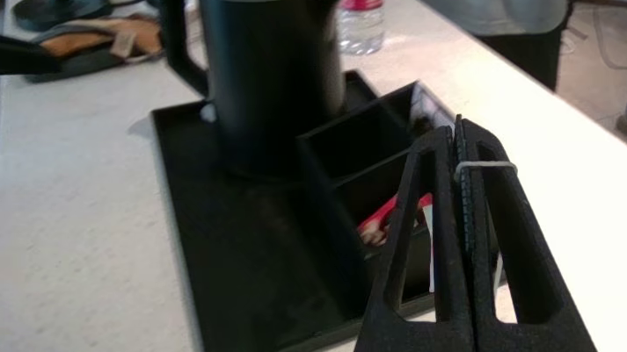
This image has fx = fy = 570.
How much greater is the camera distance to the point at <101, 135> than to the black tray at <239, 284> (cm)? 19.7 cm.
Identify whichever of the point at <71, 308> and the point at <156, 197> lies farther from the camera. The point at <156, 197>.
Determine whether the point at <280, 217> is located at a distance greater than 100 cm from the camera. No.
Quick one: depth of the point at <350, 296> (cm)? 44.5 cm.
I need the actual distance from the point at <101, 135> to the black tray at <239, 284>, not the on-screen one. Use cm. 29.1 cm.
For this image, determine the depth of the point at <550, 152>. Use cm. 57.0 cm.
